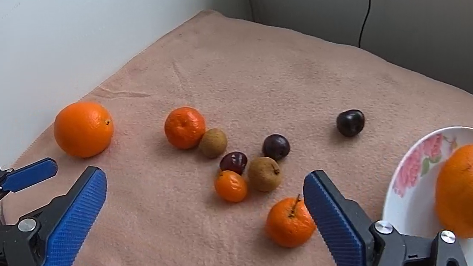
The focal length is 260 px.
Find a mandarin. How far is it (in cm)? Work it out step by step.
Position in the image: (184, 127)
Edges: (173, 146), (195, 109)
Span in the image = √((195 − 173)² + (146 − 109)²) = 43 px
Physical span ≈ 4.3 cm
Depth = focal length × physical span ÷ span in the image = 260 × 4.3 ÷ 43 = 26.0 cm
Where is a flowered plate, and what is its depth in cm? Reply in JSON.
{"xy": [410, 167], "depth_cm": 15.1}
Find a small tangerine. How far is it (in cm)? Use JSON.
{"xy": [231, 186], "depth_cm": 20.1}
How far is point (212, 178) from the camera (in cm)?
23.3
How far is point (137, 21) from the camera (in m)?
0.388
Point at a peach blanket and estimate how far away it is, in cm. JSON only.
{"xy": [210, 69], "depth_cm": 34.7}
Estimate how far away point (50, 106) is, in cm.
32.6
